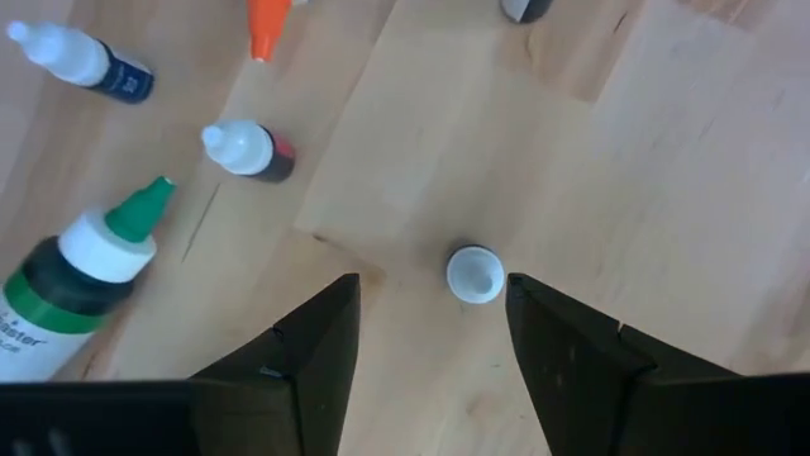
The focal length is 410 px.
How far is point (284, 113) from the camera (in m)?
0.165
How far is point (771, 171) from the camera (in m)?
0.153
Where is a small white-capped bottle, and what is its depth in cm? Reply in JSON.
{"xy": [60, 48], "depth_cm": 12.9}
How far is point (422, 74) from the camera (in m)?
0.161
